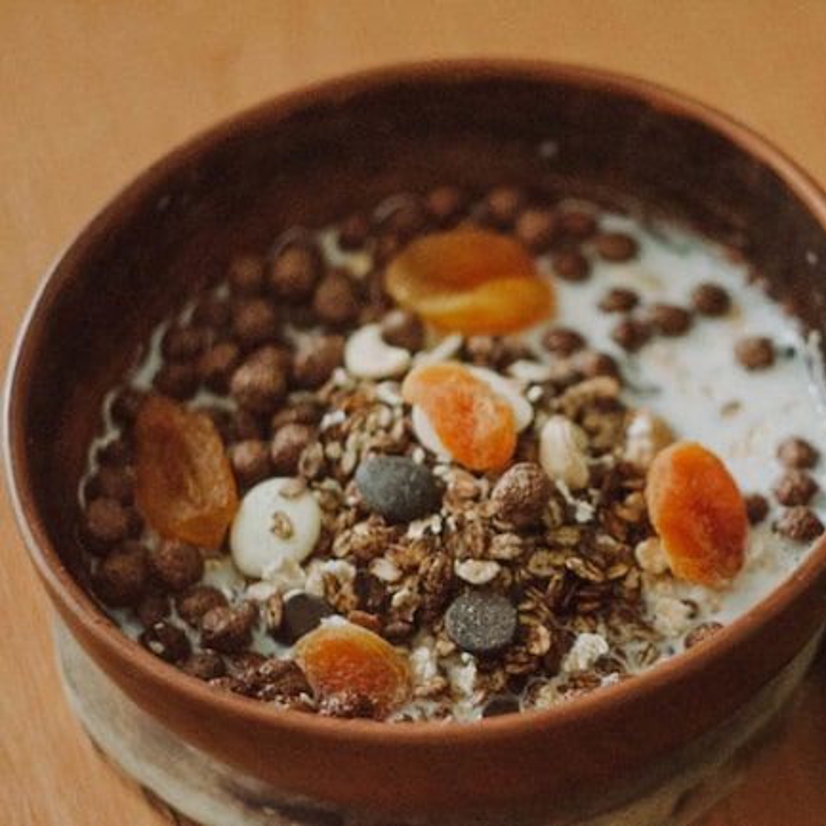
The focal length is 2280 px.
<question>What width must the gripper clear to close on the chocolate chip located at <397, 487>? Use centimeters. Digits only.</question>
<answer>1.6</answer>
<question>If I drew a straight line from the chocolate chip located at <397, 487> to the orange dried fruit piece located at <470, 283>, how long would it be? Use centimeters. Digits only.</question>
<answer>6.6</answer>
<question>how long is the thing, the orange dried fruit piece located at <470, 283>
Use centimeters. Digits only.</question>
<answer>3.5</answer>
